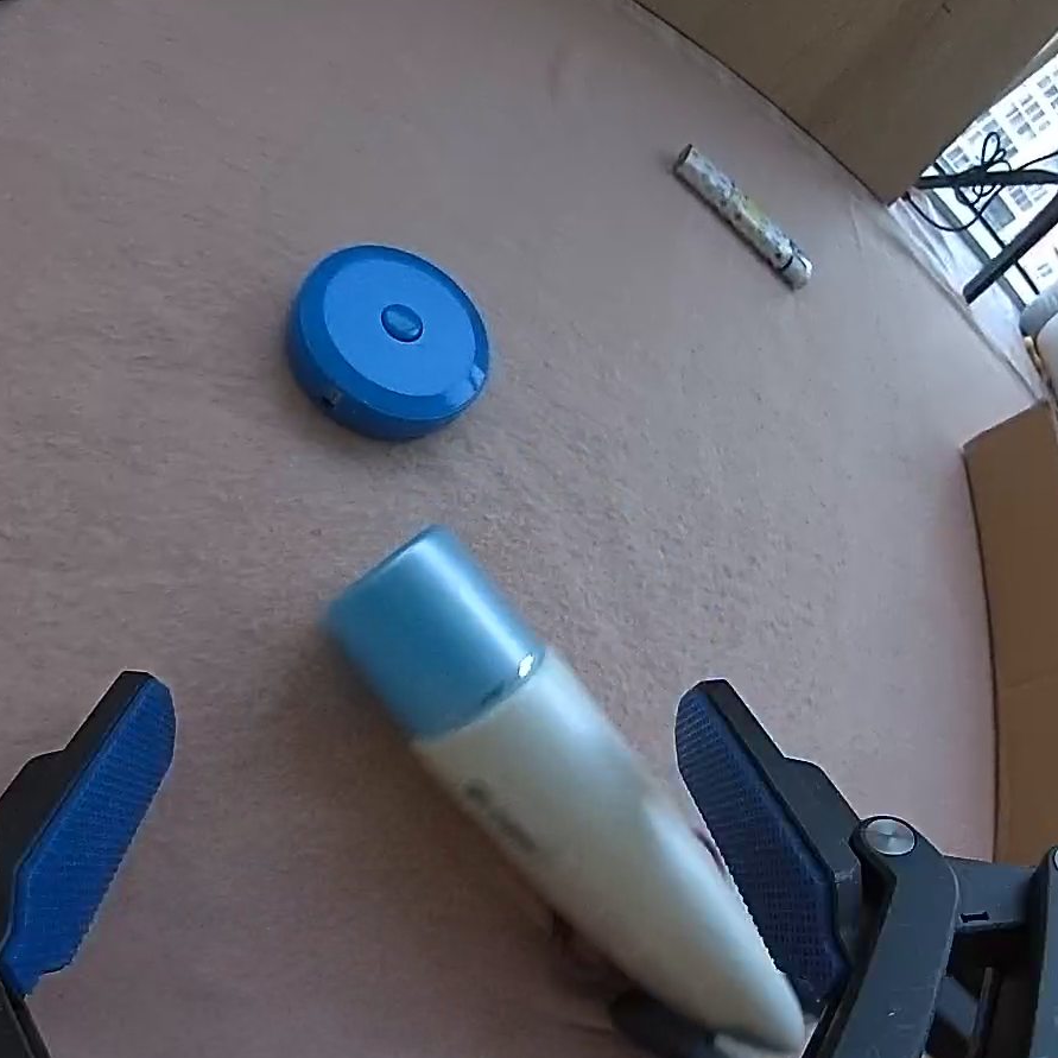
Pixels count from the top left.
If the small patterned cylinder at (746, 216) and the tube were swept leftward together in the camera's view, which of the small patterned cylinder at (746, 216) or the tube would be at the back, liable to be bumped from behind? the small patterned cylinder
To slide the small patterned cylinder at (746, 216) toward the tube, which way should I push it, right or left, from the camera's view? left
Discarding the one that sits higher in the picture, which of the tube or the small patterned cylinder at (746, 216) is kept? the tube
